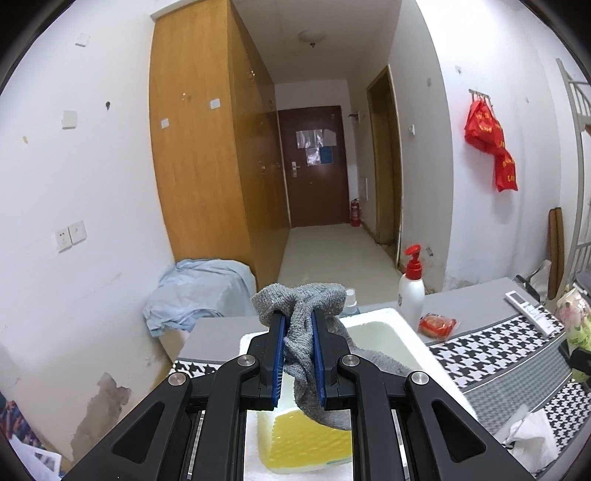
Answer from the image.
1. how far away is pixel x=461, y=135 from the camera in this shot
approx. 0.945 meters
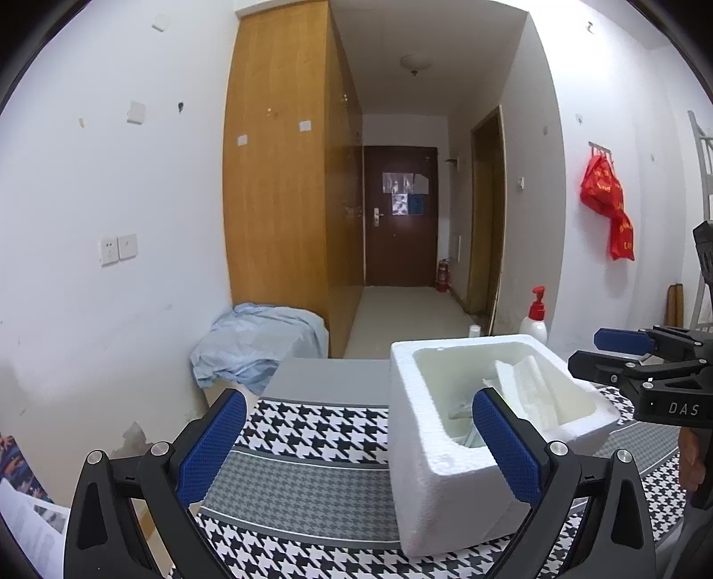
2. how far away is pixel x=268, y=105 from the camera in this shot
approx. 1.113 meters
